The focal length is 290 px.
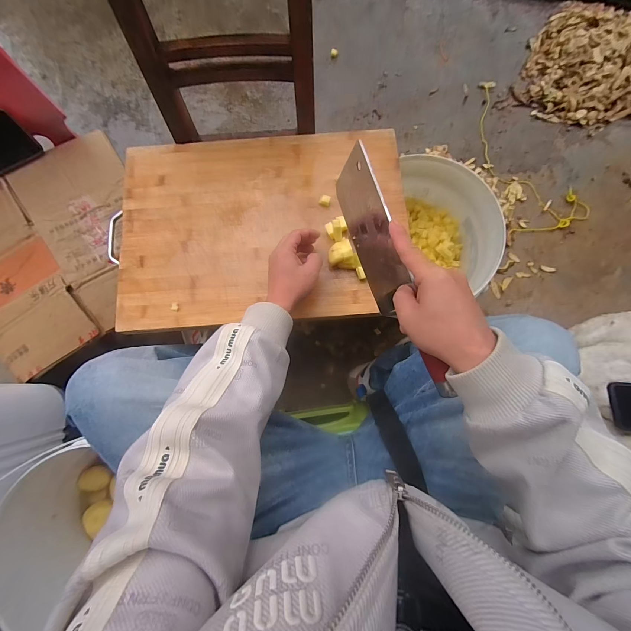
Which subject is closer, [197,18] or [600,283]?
[600,283]

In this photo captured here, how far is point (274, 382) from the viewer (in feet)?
1.133

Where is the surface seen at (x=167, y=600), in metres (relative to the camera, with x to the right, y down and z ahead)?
(-0.093, 0.179, 0.183)

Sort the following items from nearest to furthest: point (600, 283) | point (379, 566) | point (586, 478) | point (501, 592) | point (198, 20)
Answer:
1. point (501, 592)
2. point (379, 566)
3. point (586, 478)
4. point (600, 283)
5. point (198, 20)

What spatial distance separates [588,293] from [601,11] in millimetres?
935

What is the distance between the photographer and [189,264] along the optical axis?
48.9cm

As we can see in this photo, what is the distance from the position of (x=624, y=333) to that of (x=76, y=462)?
1.045 metres

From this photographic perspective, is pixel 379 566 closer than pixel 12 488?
Yes

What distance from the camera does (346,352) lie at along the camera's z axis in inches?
31.82

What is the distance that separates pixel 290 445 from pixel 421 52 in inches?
48.75

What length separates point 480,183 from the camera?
558mm

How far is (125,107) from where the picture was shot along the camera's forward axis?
946 mm

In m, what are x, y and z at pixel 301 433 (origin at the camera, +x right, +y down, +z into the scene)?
(-0.020, 0.166, 0.411)

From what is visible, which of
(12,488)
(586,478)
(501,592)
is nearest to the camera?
(501,592)

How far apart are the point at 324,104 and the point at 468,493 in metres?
1.069

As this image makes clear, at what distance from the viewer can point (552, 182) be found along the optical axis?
2.901ft

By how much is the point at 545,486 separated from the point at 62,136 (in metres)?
0.894

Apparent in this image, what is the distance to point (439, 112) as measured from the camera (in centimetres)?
92.3

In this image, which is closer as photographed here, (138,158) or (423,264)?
(423,264)

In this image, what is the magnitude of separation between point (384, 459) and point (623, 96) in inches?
52.66

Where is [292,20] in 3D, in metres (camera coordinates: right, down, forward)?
(-0.032, -0.405, 0.401)

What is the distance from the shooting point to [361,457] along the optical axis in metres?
0.383

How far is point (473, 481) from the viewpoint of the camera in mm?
369
